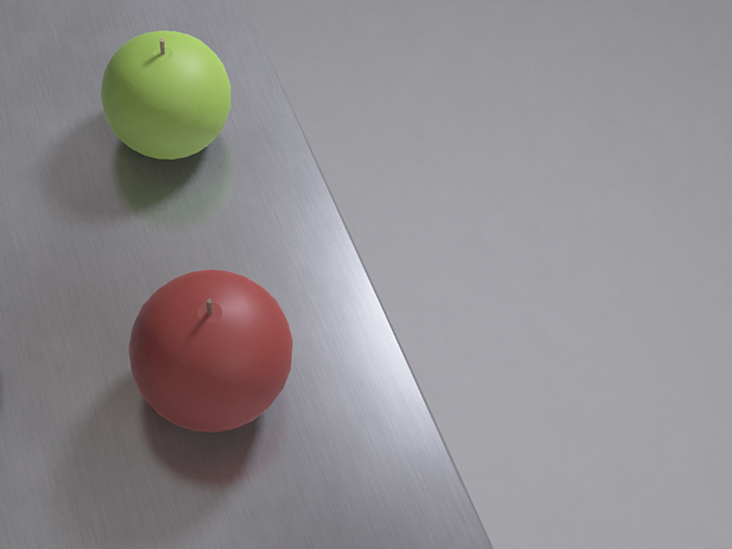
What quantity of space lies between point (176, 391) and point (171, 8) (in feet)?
1.01

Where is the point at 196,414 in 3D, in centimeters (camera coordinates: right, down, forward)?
(-7.8, 6.5, 49.5)

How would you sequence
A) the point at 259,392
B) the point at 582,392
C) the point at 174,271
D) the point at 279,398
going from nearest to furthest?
the point at 259,392 → the point at 279,398 → the point at 174,271 → the point at 582,392

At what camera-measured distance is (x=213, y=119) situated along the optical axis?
23.42 inches

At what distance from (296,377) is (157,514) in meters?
0.10

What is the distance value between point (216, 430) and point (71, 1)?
0.33m

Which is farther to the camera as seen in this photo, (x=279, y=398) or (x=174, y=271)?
(x=174, y=271)

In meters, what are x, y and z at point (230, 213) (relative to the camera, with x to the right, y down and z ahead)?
(-0.077, -0.035, 0.612)

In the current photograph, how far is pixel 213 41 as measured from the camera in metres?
0.68

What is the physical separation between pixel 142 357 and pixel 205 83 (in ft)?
0.56

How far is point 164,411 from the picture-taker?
50.2cm

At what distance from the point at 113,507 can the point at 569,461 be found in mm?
1005

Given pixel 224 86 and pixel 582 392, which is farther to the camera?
pixel 582 392

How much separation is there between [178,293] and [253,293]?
0.04 meters

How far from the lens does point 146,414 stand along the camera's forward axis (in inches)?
21.27

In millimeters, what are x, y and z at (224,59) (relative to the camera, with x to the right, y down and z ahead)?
(-89, -136, 675)

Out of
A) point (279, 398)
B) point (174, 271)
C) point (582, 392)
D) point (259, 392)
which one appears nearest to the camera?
point (259, 392)

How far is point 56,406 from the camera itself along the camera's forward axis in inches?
21.17

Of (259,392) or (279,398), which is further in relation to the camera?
(279,398)

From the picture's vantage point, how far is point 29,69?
65.5cm

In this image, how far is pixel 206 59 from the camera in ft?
1.94

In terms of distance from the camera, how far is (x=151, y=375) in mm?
493

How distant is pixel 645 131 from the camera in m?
1.76
